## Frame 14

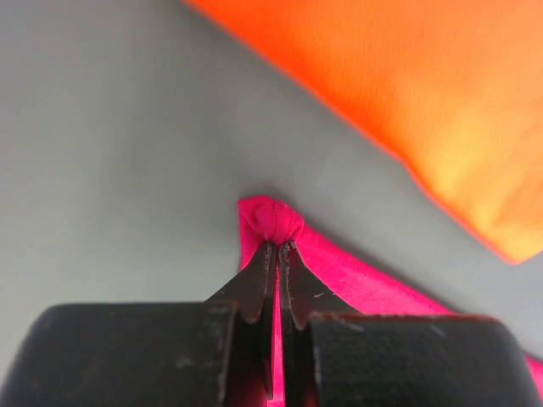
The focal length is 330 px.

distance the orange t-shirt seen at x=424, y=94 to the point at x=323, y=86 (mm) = 35
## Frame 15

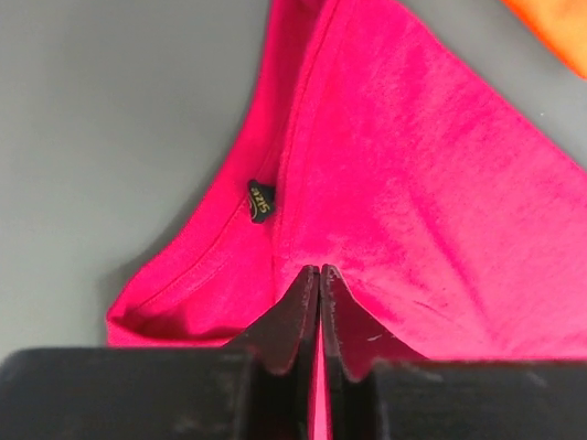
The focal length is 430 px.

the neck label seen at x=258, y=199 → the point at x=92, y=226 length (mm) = 65
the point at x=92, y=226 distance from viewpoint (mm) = 169
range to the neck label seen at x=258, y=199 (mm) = 163
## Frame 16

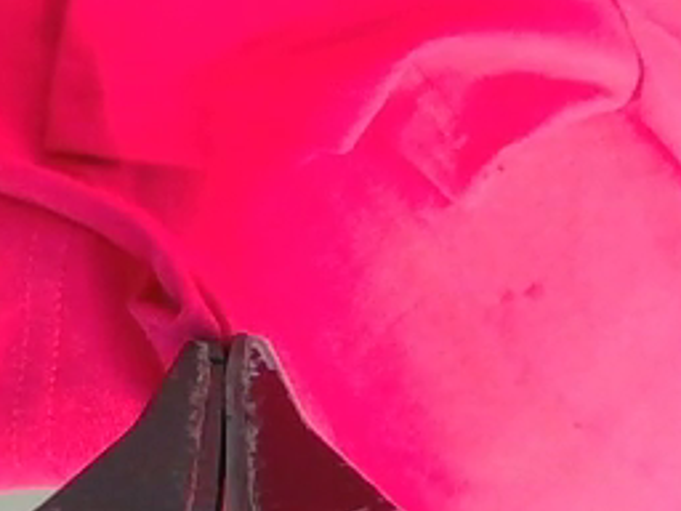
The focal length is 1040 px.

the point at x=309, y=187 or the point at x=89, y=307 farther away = point at x=309, y=187
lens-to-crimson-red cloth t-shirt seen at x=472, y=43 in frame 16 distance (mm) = 274
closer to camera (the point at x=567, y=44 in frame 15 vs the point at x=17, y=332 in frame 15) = point at x=567, y=44 in frame 15
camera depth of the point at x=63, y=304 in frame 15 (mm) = 183
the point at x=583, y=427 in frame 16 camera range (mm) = 375
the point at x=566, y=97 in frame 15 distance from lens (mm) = 176
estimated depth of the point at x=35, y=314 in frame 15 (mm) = 182
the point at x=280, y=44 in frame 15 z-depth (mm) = 147
